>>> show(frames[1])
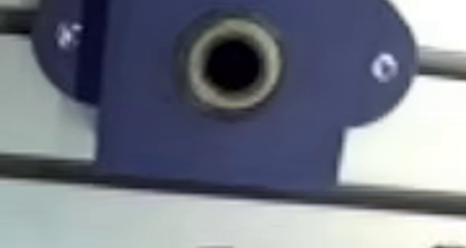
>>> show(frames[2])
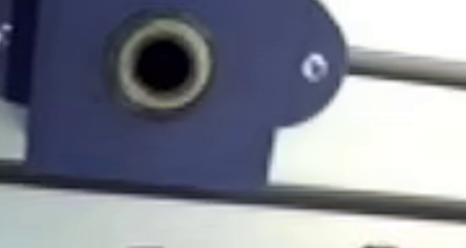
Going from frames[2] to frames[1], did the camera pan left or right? left
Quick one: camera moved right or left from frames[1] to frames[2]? right
